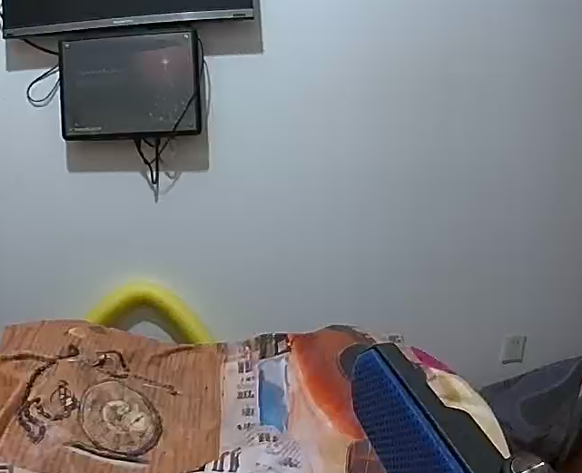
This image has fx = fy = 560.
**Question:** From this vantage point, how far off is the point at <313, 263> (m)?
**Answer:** 1.658 m.

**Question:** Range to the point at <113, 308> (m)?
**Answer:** 1.578 m.

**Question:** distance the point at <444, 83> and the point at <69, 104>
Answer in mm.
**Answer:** 1098 mm.

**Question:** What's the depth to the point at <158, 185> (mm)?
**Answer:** 1571 mm.

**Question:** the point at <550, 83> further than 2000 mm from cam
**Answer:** No.

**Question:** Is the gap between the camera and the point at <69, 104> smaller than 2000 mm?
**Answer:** Yes.

